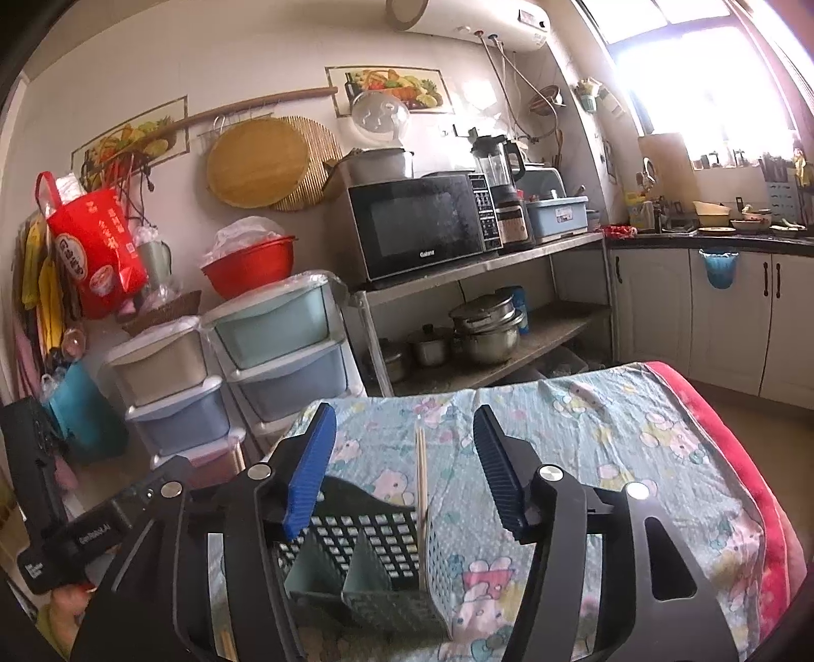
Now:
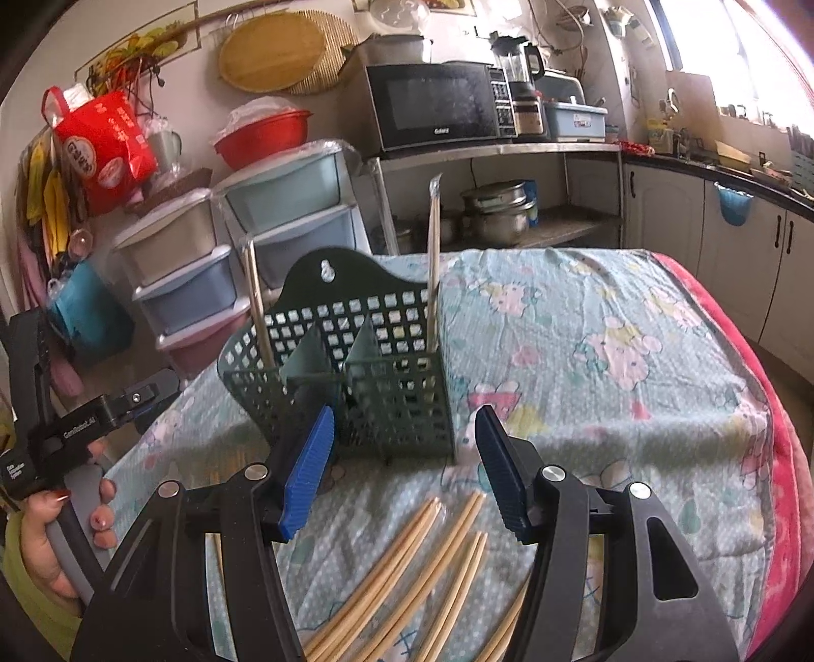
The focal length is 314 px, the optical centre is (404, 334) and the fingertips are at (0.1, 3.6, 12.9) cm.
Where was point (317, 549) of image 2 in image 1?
out of view
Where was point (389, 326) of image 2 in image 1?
[382, 537]
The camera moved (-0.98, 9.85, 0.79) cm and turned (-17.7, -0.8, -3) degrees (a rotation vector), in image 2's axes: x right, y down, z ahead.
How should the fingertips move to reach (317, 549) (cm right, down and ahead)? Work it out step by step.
Same point in image 1: out of view, so can't triangulate
Depth by eye ≈ 18.2 cm
Right of the camera ≈ -6.3 cm
Down from the camera ≈ 15.6 cm
From the fingertips = (right, down, depth) - fingertips = (-6.3, 15.6, 18.2) - (0.1, 3.6, 12.9) = (-6.4, 12.0, 5.3) cm
Between the fingers? no
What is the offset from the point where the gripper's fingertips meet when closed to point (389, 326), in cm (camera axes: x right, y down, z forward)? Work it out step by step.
Same point in image 1: (382, 537)
Lens distortion: too large to triangulate
Depth by eye ≈ 25.4 cm
Right of the camera = (x - centre x) · depth / focal length = (389 - 404) · 25.4 / 314 = -1.2 cm
Down from the camera = (y - centre y) · depth / focal length = (326 - 334) · 25.4 / 314 = -0.6 cm
From the fingertips = (right, down, depth) - fingertips = (-1.2, -0.6, 25.4) - (0.1, 3.6, 12.9) = (-1.3, -4.2, 12.5) cm
Between the fingers? no
